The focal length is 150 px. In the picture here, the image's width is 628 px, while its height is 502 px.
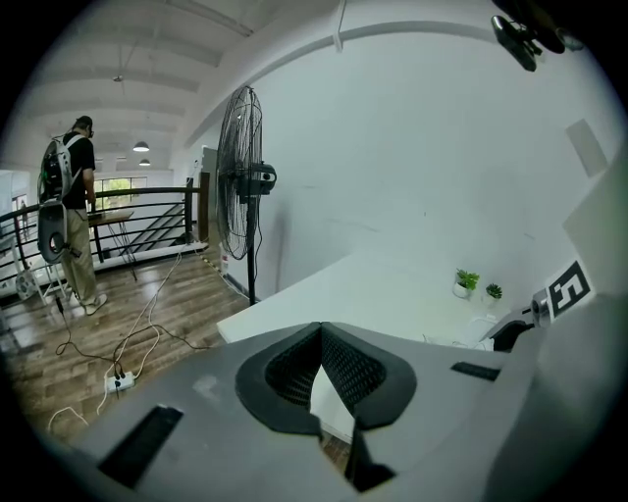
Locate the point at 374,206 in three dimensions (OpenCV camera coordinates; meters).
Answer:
(0.241, -0.190, 0.588)

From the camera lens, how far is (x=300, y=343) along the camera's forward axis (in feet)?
0.24

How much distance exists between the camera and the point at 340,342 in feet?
0.24

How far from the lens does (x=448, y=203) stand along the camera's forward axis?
1.396 ft

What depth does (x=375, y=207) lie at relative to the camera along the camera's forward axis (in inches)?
23.08

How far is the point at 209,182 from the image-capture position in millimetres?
1885

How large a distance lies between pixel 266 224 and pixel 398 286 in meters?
0.87

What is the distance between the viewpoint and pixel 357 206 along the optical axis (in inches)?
24.69

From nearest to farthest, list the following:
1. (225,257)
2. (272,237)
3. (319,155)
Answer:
(319,155) < (272,237) < (225,257)

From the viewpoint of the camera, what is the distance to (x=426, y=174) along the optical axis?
0.45 m

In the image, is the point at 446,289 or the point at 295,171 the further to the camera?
the point at 295,171

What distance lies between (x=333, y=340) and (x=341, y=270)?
1.377 feet

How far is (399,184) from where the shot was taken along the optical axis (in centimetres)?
51.5

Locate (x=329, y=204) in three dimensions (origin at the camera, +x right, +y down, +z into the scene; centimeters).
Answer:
(5.9, -23.0, 70.2)

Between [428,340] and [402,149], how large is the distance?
648 millimetres

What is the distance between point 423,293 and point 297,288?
1.304 ft

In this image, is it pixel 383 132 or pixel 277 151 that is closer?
pixel 383 132
